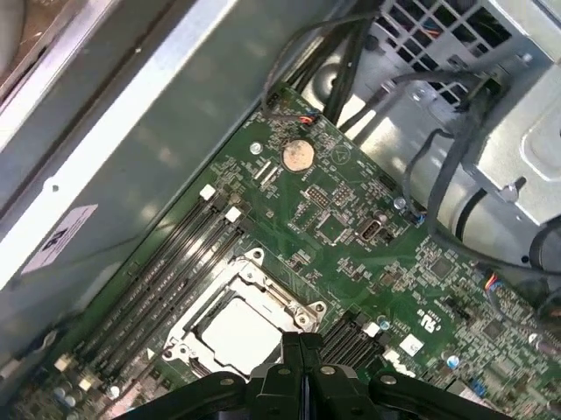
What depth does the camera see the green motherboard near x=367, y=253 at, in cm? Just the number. 23.5
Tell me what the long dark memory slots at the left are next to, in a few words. The CPU socket
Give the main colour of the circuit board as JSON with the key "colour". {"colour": "green"}
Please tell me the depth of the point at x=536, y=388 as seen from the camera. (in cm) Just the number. 24.4
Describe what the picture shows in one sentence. A black gripper reaches over a green motherboard with a CPU, memory slots and a round coin cell, inside a metal computer case with dark cables.
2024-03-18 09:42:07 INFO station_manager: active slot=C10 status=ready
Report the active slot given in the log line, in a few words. C10
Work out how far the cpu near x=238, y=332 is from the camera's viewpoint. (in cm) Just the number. 23.1
